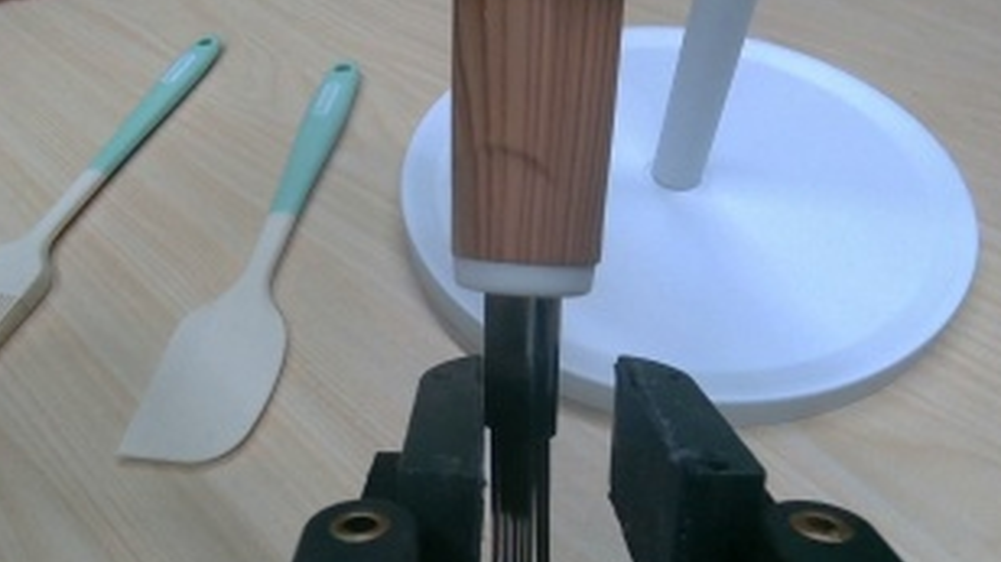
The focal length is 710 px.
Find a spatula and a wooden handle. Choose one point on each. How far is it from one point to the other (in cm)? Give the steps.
Spatula: pixel (216, 378), depth: about 22.9 cm
Wooden handle: pixel (534, 27), depth: about 8.2 cm
Gap across the image: about 10.3 cm
Depth gap = 22.9 - 8.2 = 14.7 cm
Distance = sqrt(gap across the image^2 + depth gap^2) = sqrt(10.3^2 + 14.7^2) = 17.9 cm
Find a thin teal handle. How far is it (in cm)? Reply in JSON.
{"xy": [196, 60], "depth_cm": 33.0}
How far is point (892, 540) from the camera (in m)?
0.193
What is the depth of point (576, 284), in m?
0.091
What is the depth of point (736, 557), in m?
0.076
